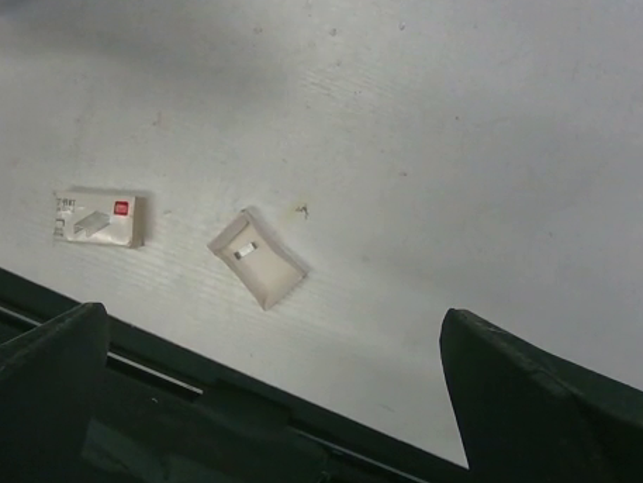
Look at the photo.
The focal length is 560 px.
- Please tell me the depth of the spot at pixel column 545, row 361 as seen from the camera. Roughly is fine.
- 104 millimeters
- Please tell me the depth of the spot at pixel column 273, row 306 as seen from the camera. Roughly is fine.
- 329 millimeters
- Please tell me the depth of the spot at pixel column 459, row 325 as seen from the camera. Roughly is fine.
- 135 millimeters
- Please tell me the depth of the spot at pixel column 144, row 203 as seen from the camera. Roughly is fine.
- 329 millimeters
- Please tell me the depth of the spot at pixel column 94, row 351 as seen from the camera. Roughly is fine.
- 134 millimeters
